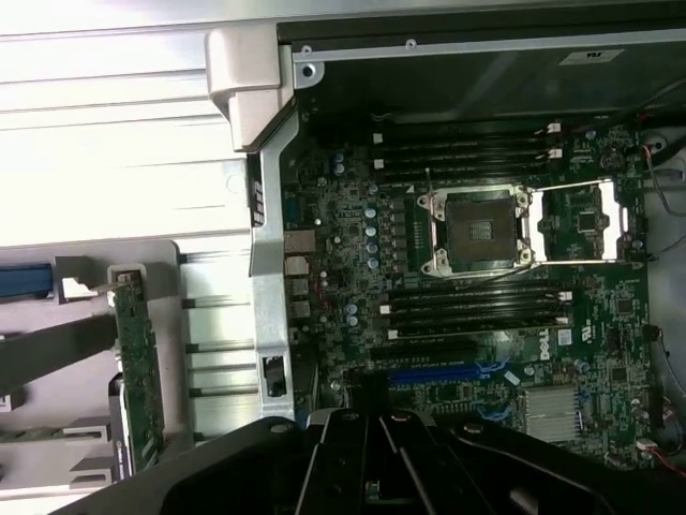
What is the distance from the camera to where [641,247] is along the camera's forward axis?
357mm

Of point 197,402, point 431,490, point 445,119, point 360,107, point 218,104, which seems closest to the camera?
point 431,490

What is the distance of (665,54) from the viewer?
0.245 m

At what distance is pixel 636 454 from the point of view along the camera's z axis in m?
0.362

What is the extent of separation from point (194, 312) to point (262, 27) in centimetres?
25.0

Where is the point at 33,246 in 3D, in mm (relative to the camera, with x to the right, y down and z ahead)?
(-272, -15, 368)

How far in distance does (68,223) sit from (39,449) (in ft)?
0.655

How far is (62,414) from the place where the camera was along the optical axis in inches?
14.39

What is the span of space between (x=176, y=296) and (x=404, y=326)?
19.8 cm

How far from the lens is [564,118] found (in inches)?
13.71

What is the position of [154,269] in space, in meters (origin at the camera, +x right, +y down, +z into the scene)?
(-0.157, 0.006, 0.354)

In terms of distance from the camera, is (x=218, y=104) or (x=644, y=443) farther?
(x=644, y=443)

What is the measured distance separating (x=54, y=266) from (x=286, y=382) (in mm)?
236

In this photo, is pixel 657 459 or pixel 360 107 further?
pixel 657 459

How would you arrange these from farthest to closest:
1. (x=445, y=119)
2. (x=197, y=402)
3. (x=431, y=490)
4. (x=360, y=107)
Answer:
1. (x=197, y=402)
2. (x=445, y=119)
3. (x=360, y=107)
4. (x=431, y=490)

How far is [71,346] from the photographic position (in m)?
0.306

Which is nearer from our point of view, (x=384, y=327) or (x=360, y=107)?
(x=360, y=107)

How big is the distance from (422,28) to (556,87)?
5.69 inches

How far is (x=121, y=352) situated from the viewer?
0.943 feet

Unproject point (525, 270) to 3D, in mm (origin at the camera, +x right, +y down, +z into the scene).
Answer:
(154, 7, 353)

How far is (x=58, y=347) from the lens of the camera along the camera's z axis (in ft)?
0.954

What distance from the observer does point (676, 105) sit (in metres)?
0.344

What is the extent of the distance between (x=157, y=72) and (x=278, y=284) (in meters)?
0.272
